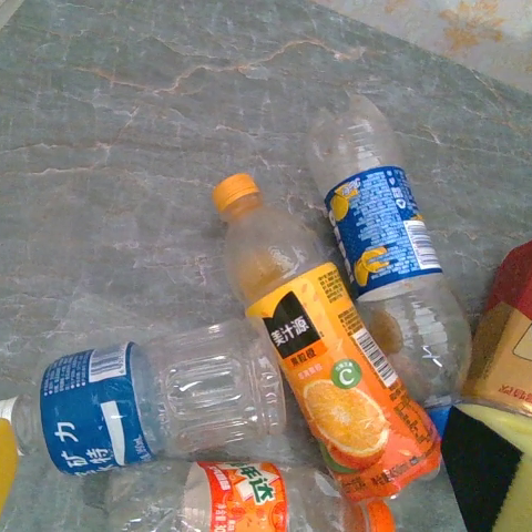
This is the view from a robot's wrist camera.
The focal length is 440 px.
1. Moving left or right — which one takes the gripper away from the orange-label bottle @ x=378, y=440?
[A] right
[B] left
[B]
2. If the gripper moves to the left, does it get farther from the blue-capped bottle @ x=412, y=315?
[A] Yes
[B] No
[A]
3. Vertical direction only, in the image: which way is the orange-label bottle @ x=378, y=440 from the blue-capped bottle @ x=412, y=315, up or down?
[A] down
[B] up
[A]
